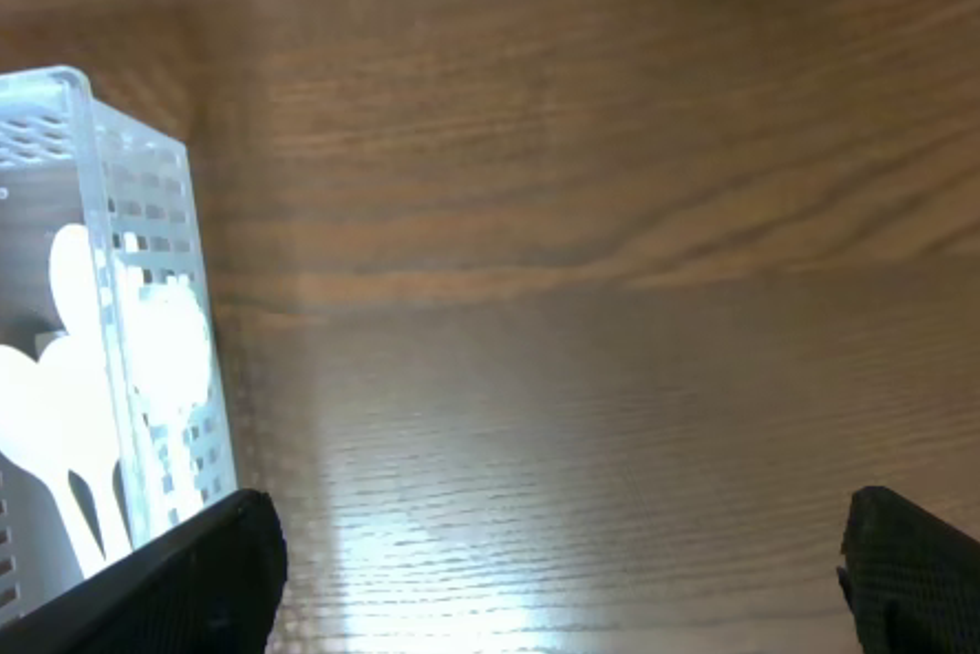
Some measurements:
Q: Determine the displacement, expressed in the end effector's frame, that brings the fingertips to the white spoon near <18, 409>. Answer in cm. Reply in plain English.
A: The hand-frame displacement from the fingertips to the white spoon near <18, 409> is 24.2 centimetres left, 11.4 centimetres down and 19.5 centimetres forward.
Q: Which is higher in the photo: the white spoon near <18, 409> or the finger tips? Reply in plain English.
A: The white spoon near <18, 409> is higher in the photo.
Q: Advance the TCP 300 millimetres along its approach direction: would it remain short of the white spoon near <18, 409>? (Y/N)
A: N.
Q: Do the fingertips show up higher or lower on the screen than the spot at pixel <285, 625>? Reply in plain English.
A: The fingertips are higher in the picture.
